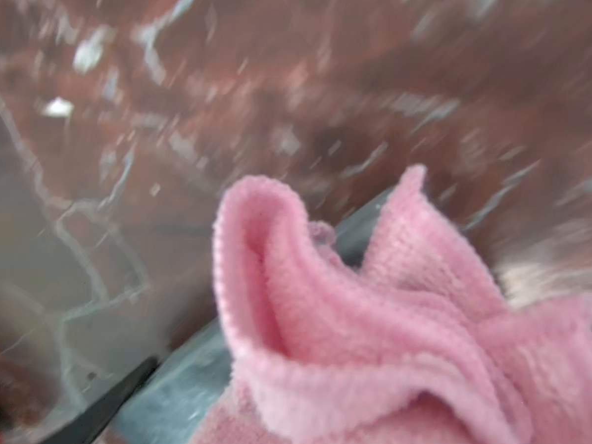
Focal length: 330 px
Question: Is the spot at (347,88) more in the foreground than the spot at (114,155)? Yes or no?
Answer: yes

Question: Compute the depth of the spot at (241,125) in camera coordinates.
Answer: 12.4 cm.

Question: Which is closer: the spot at (346,53), the spot at (142,273)?
Answer: That would be the spot at (346,53).

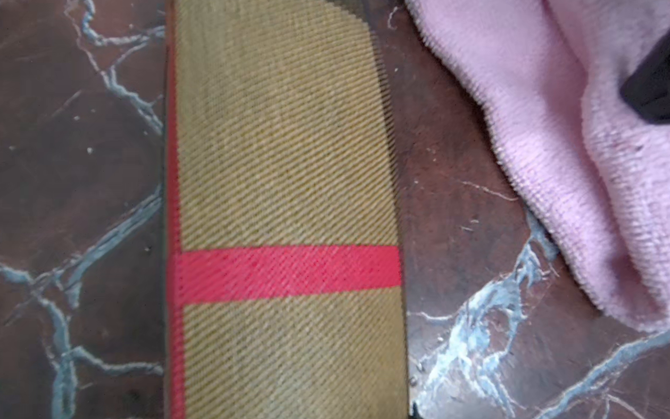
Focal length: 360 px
Question: Is the spot at (314,13) more in the foreground than the spot at (619,366)? Yes or no?
Answer: yes

Question: Compute the depth of the spot at (50,209) in camera coordinates.
Answer: 9.7 cm.

Question: Which is closer: the spot at (68,396), the spot at (566,262)?
Answer: That would be the spot at (68,396).

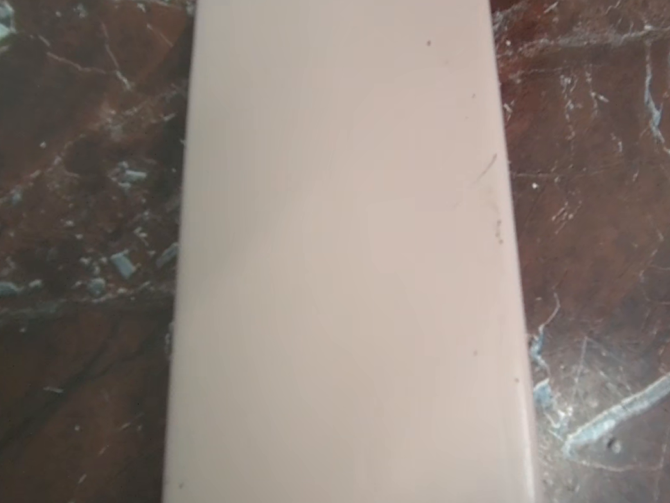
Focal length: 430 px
Question: Compute the depth of the spot at (331,139) in camera coordinates.
Answer: 8.6 cm.

Question: Which is closer: the spot at (482,242), the spot at (136,430)?
Answer: That would be the spot at (482,242).

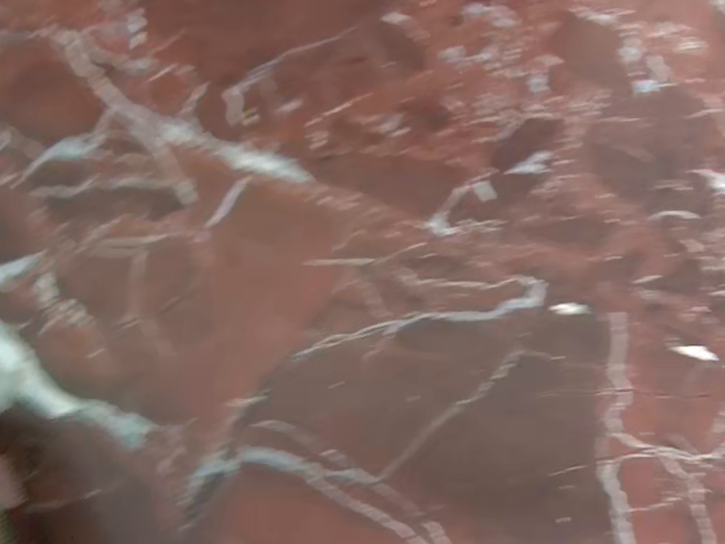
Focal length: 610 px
Question: Compute the depth of the spot at (217,271) in camera coordinates.
Answer: 24.4 cm.

Question: Which is closer: the spot at (136,269), the spot at (557,527)?
Answer: That would be the spot at (557,527).

